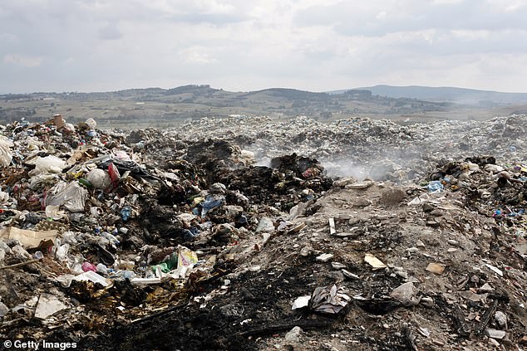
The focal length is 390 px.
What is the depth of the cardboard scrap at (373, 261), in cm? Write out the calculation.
Opposite edges: (365, 254), (383, 269)
True size ~ 22.8 cm
Size in the image = sqrt((383 - 365)**2 + (269 - 254)**2) = 23 px
Depth = focal length * true size / size in the image = 390 * 22.8 / 23 = 386.6 cm
